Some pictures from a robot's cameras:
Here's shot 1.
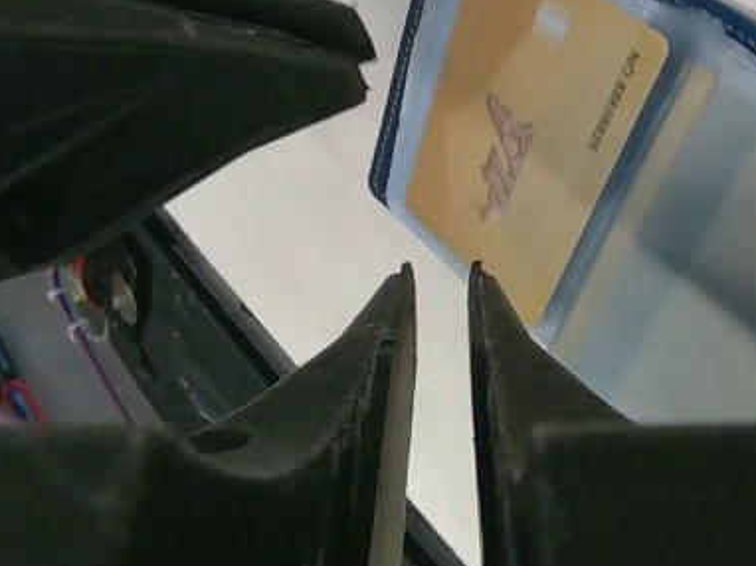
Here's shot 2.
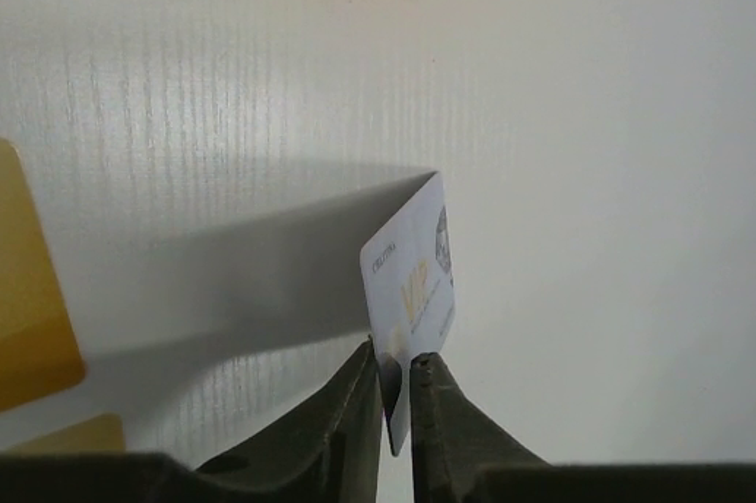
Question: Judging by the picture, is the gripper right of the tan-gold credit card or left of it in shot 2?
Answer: right

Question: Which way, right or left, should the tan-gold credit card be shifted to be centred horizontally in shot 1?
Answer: left

